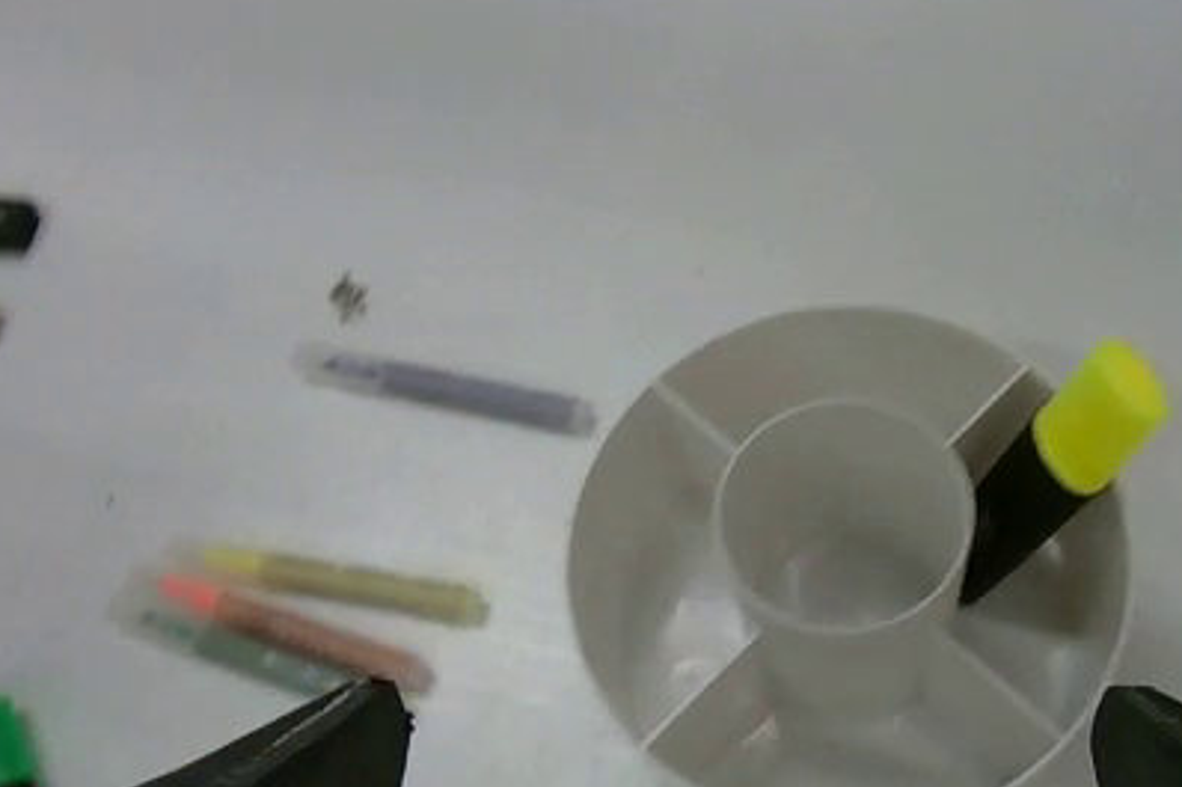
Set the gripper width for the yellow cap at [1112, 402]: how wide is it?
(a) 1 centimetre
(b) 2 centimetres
b
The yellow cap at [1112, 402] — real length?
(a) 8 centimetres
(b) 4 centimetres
b
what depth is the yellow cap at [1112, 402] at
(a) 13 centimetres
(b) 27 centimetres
b
